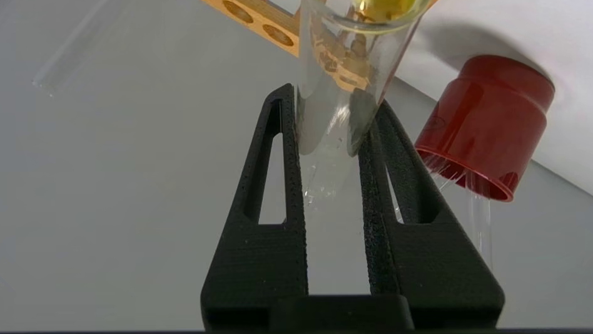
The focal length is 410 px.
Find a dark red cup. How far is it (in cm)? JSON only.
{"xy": [486, 123], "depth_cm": 28.5}
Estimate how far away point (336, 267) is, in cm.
44.5
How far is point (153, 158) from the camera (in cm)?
44.5
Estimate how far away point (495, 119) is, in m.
0.285
